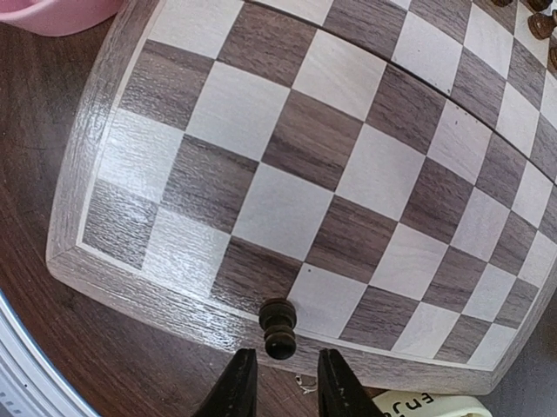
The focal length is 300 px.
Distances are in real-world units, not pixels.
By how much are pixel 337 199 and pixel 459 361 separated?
0.128m

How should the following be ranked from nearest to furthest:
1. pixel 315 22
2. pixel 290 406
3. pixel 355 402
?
1. pixel 355 402
2. pixel 315 22
3. pixel 290 406

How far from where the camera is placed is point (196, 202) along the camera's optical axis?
109 mm

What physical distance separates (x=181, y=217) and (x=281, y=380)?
11.5 cm

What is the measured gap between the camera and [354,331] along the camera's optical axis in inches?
4.90

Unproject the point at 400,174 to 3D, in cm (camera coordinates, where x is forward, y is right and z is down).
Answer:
(11.2, 4.7, -1.3)

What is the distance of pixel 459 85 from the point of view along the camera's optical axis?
0.107 meters

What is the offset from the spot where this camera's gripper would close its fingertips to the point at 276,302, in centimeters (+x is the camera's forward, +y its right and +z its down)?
(2.6, -0.4, -1.5)

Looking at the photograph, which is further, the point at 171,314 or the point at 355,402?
the point at 171,314

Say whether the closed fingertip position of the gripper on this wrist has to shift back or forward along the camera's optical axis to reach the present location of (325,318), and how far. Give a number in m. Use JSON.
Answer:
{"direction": "forward", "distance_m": 0.030}

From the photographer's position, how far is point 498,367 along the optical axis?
0.462 ft

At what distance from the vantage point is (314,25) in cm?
9.9

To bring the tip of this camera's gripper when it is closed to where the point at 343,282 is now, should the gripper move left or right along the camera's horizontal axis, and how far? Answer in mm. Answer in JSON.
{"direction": "right", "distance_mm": 24}

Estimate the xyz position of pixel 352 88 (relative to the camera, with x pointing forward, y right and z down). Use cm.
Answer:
(10.5, 2.6, -4.5)

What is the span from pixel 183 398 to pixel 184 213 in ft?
0.426

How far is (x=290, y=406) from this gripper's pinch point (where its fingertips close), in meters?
0.099

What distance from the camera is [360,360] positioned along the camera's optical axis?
128 mm

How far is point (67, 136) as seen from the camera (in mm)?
122

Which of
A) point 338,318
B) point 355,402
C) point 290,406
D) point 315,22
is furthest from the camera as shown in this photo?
point 290,406

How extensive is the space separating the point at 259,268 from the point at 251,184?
3.4cm

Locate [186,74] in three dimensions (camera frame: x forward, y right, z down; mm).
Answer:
(100, -36, -50)

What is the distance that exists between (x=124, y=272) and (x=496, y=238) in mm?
176

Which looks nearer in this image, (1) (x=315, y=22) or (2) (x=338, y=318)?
(1) (x=315, y=22)

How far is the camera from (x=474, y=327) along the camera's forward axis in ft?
0.430

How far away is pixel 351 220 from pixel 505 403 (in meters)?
0.277

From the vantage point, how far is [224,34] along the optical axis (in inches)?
3.85
